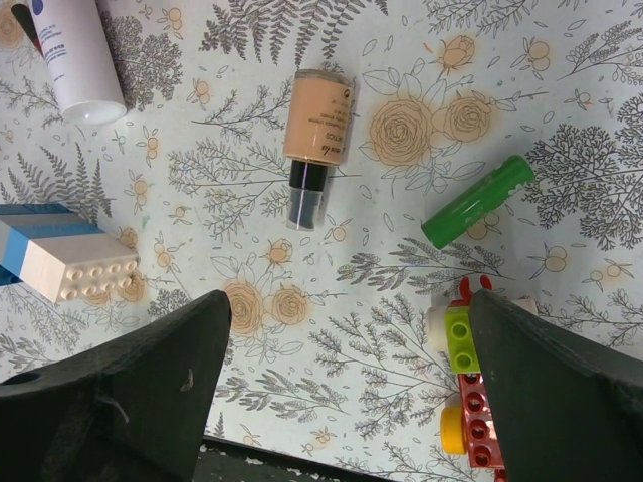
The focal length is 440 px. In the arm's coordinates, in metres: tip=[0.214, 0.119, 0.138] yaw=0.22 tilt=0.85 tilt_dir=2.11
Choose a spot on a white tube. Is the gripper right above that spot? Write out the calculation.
White tube: pixel (67, 22)
Going straight down, the gripper lands at: (424, 258)
Offset right in the picture ≈ -0.247 m
Offset up in the picture ≈ 0.166 m
Picture right, in the arm's axes = (cos(yaw), sin(yaw)) = (cos(0.22), sin(0.22)) = (0.976, 0.218)
Picture up, in the arm's axes = (-sin(yaw), cos(yaw)) = (-0.218, 0.976)
Move = offset right × picture right + offset up × picture up = -0.247 × (0.976, 0.218) + 0.166 × (-0.218, 0.976) = (-0.277, 0.108) m
Goal = tip + move = (0.214, 0.119) + (-0.277, 0.108) = (-0.063, 0.227) m
Distance to move = √((-0.277)² + 0.108²) = 0.297 m
Lined up (within 0.02 m)? 0.297 ≥ 0.02, so no
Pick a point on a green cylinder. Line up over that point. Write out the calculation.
Green cylinder: pixel (490, 191)
Going straight down, the gripper lands at: (424, 258)
Offset right in the picture ≈ 0.040 m
Offset up in the picture ≈ 0.041 m
Picture right, in the arm's axes = (cos(yaw), sin(yaw)) = (cos(0.22), sin(0.22)) = (0.976, 0.218)
Picture up, in the arm's axes = (-sin(yaw), cos(yaw)) = (-0.218, 0.976)
Move = offset right × picture right + offset up × picture up = 0.040 × (0.976, 0.218) + 0.041 × (-0.218, 0.976) = (0.030, 0.049) m
Goal = tip + move = (0.214, 0.119) + (0.030, 0.049) = (0.244, 0.168) m
Distance to move = √(0.030² + 0.049²) = 0.057 m
Already lined up (within 0.02 m)? 0.057 ≥ 0.02, so no
